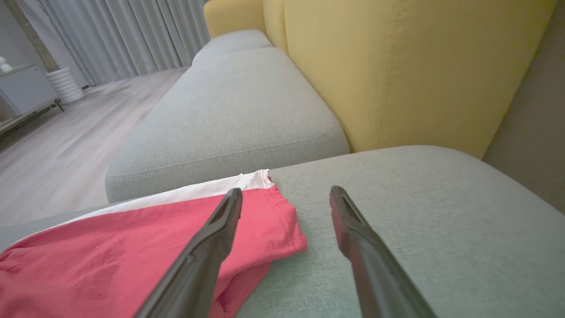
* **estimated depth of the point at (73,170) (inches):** 46.5
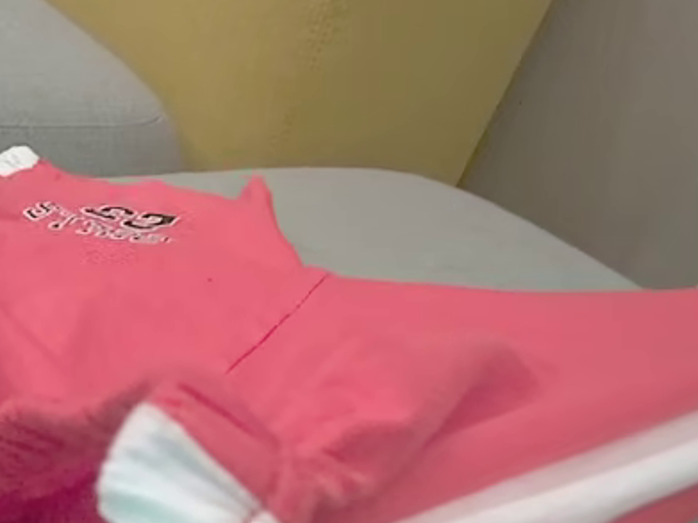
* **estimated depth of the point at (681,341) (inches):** 10.5
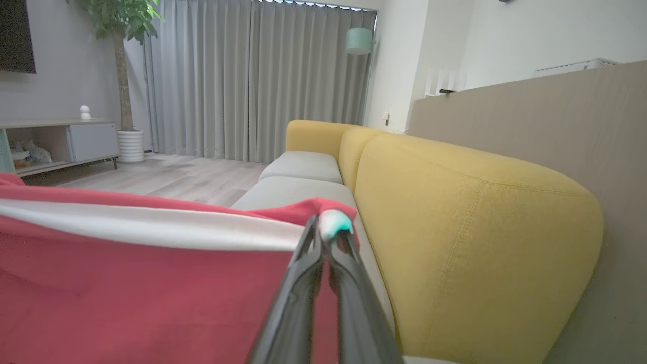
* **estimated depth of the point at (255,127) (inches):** 134.0
